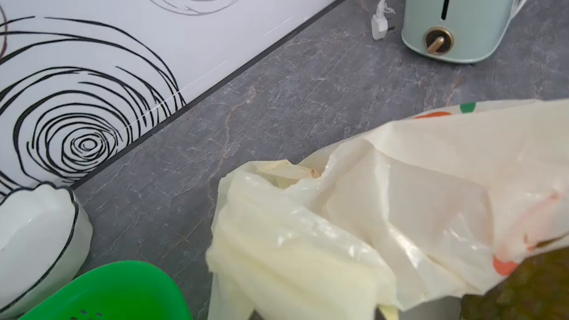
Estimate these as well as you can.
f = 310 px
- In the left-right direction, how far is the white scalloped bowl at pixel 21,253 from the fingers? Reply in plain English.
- 344 mm left to line up with the white scalloped bowl at pixel 21,253.
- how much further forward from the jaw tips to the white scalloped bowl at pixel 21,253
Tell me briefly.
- 206 mm more.
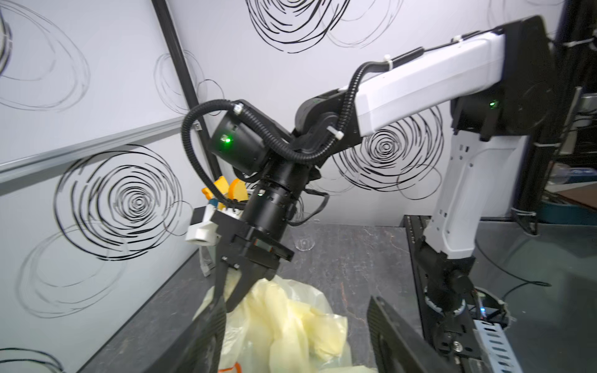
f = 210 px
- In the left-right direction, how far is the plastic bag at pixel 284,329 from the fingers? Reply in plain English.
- 10 mm left to line up with the plastic bag at pixel 284,329.
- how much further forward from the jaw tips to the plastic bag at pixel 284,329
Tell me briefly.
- 45 mm more.
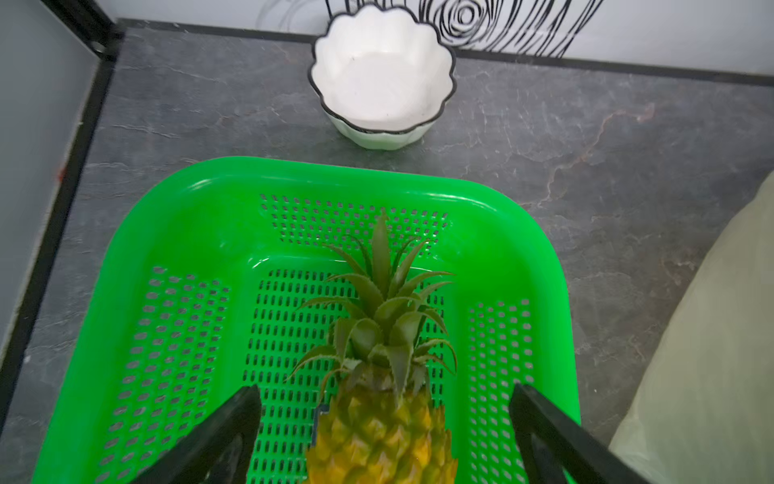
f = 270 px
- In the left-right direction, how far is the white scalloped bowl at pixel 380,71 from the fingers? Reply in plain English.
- 4 mm left to line up with the white scalloped bowl at pixel 380,71.
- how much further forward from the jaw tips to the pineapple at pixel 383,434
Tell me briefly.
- 22 mm more.
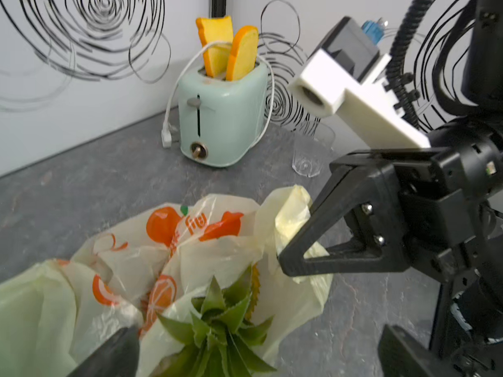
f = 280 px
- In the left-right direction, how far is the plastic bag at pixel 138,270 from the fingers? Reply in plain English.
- 122 mm left to line up with the plastic bag at pixel 138,270.
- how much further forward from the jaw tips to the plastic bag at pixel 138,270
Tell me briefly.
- 152 mm more.
